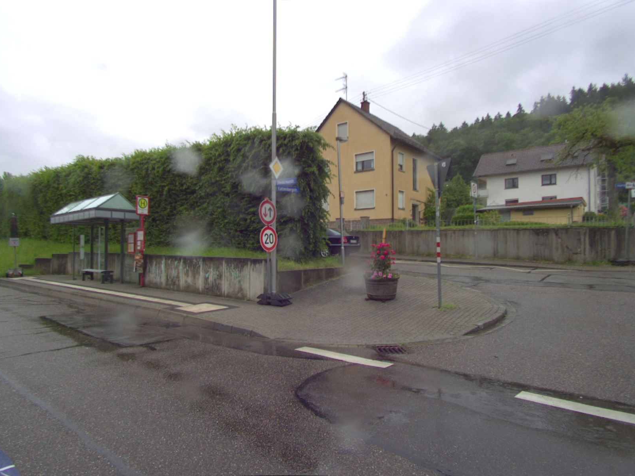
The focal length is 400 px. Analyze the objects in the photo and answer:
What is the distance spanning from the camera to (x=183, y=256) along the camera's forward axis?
11714mm

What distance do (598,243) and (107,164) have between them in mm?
20728

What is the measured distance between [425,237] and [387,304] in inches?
409

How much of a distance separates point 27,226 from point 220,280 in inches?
896

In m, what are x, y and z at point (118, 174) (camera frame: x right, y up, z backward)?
(-9.23, 2.87, -17.69)

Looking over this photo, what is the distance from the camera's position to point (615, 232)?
1526 cm

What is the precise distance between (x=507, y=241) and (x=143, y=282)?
14.1 m

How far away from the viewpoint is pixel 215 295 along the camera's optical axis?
34.8 feet

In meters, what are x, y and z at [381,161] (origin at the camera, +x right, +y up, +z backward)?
(4.51, 5.31, -28.58)

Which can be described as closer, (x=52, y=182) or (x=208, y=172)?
(x=208, y=172)

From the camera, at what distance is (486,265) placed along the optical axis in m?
15.7

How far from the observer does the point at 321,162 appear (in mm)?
11987

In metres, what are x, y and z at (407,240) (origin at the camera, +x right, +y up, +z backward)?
(4.19, -0.11, -19.03)

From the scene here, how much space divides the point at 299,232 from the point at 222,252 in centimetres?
306

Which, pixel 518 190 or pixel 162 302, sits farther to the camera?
pixel 518 190

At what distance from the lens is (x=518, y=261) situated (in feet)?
52.1

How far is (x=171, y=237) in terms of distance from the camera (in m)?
15.9

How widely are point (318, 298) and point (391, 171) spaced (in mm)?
20196

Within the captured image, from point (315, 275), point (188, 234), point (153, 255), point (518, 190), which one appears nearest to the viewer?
point (315, 275)

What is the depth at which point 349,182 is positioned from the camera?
3015 centimetres

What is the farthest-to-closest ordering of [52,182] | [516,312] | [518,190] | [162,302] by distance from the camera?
[518,190], [52,182], [162,302], [516,312]

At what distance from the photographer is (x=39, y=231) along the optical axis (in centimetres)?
2404

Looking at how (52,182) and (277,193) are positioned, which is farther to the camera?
(52,182)
